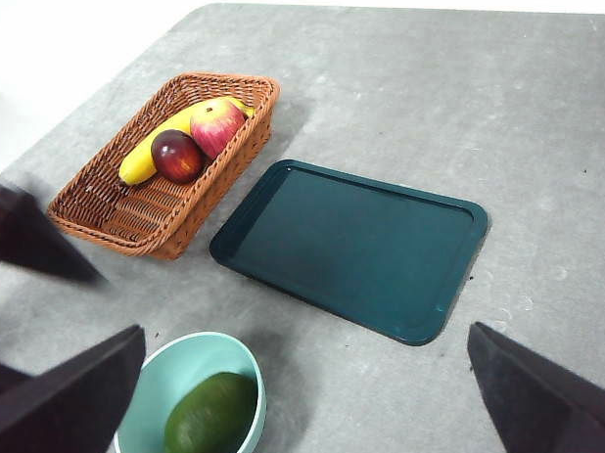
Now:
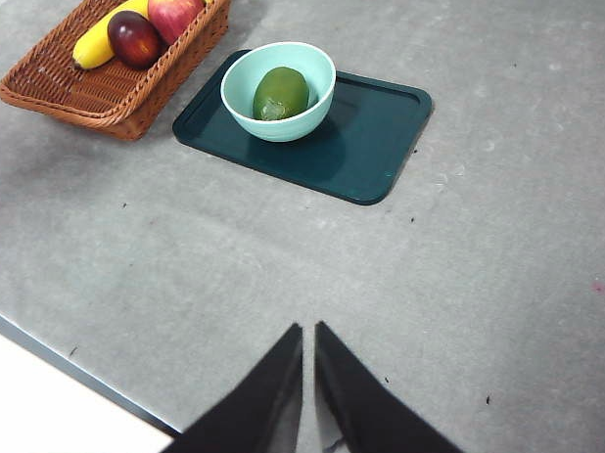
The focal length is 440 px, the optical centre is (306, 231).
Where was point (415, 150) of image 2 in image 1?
[471, 276]
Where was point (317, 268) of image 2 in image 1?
[358, 428]
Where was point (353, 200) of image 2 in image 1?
[400, 339]
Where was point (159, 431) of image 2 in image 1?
out of view
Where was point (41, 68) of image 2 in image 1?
[89, 188]
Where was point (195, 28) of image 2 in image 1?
[234, 146]
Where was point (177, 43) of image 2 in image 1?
[216, 163]
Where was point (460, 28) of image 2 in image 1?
[517, 129]
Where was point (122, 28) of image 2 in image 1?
[165, 148]
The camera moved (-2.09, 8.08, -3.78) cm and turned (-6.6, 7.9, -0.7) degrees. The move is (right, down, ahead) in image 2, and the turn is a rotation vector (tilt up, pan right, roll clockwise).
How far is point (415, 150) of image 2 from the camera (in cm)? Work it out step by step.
Same point in image 1: (471, 276)
Lens distortion: small
With the camera's turn undone = (471, 276) rotated by (6.6, -7.9, 0.7) degrees = (404, 226)
Disparity in y = 226 - 150 = 76 px
Pixels from centre = 226 - 231 = -5 px
Depth = (focal length * move down - pixels from centre * move ahead) / disparity = (440 * 8.08 - (-5) * (-3.78)) / 76 = (3555.2 - 18.9) / 76 = 3536.3 / 76 = 46.5 cm
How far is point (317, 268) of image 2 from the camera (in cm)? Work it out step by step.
Same point in image 1: (358, 428)
Lens distortion: small
With the camera's turn undone = (358, 428) rotated by (6.6, -7.9, 0.7) degrees = (294, 369)
Disparity in y = 369 - 268 = 101 px
Pixels from centre = 369 - 231 = 138 px
Depth = (focal length * move down - pixels from centre * move ahead) / disparity = (440 * 8.08 - 138 * (-3.78)) / 101 = (3555.2 - (-521.64)) / 101 = 4076.84 / 101 = 40.4 cm
